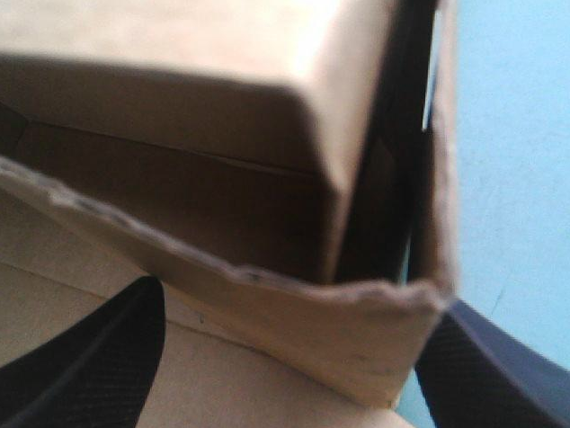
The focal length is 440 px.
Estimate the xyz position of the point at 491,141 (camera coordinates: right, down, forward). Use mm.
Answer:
(127, -45, 275)

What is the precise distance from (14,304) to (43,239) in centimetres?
4.3

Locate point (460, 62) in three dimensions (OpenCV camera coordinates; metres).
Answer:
(0.123, -0.106, 0.310)

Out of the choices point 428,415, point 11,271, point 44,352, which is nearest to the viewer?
point 44,352

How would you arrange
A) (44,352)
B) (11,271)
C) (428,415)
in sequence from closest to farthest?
(44,352) < (428,415) < (11,271)

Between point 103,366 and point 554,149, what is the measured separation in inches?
10.72

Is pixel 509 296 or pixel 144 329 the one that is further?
pixel 509 296

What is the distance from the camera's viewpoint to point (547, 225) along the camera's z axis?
0.800 ft

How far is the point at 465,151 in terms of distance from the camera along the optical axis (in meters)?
0.28

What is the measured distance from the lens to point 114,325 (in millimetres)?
92

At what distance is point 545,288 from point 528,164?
0.08 meters

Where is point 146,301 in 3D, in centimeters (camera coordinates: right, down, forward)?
(-3.3, 2.1, 10.7)

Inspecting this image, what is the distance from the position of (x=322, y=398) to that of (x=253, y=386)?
0.04 metres

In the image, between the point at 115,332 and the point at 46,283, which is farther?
the point at 46,283

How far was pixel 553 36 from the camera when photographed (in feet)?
1.00

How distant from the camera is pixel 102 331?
3.53 inches

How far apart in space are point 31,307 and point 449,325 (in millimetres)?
257

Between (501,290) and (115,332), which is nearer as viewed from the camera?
(115,332)

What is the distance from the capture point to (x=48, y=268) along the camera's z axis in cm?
28.2

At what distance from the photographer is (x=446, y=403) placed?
0.10 m

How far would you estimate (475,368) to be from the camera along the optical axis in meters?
0.09

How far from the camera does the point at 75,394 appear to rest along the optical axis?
7.5cm
